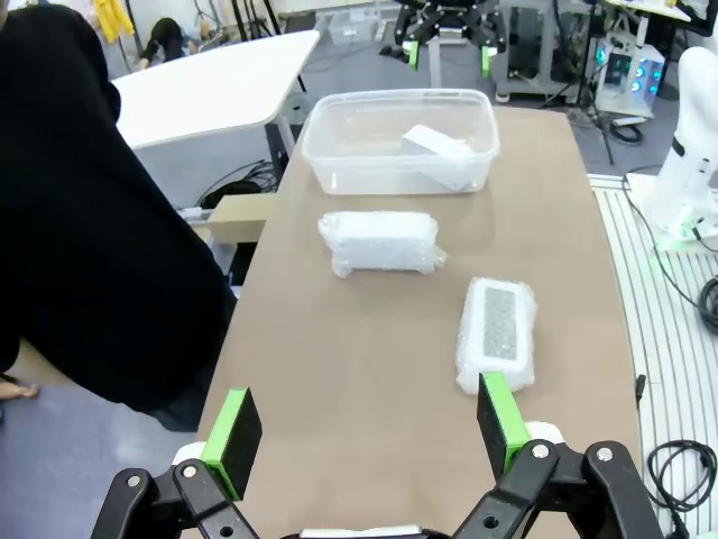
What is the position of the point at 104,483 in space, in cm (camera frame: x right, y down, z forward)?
(-109.4, 87.4, 131.7)

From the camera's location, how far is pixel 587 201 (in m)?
0.658

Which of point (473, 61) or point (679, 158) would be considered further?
point (473, 61)

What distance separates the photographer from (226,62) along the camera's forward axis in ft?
4.039

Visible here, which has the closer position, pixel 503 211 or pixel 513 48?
pixel 503 211

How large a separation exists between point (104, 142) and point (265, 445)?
0.460 meters

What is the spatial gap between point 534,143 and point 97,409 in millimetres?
1950

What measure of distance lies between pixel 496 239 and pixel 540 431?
563mm

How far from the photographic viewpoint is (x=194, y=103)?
107.6 centimetres

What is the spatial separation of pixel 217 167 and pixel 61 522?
2.145 m

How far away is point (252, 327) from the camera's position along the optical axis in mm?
597

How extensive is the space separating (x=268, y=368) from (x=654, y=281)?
75.7 cm

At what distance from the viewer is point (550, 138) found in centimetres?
76.4

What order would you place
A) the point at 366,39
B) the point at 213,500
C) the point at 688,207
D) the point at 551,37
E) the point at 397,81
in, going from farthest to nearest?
the point at 366,39, the point at 397,81, the point at 551,37, the point at 688,207, the point at 213,500

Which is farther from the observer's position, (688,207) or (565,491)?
(688,207)

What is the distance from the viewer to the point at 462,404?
0.494 meters

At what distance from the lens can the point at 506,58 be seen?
2.155 metres

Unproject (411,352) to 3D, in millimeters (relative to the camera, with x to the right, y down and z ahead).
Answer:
(64, 103, 545)

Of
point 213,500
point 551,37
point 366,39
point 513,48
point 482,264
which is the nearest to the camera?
point 213,500

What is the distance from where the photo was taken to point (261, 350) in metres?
0.573

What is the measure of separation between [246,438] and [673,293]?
87.1cm

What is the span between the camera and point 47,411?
5.006ft

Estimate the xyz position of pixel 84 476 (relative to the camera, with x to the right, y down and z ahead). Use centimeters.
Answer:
(-122.4, 87.8, 133.3)
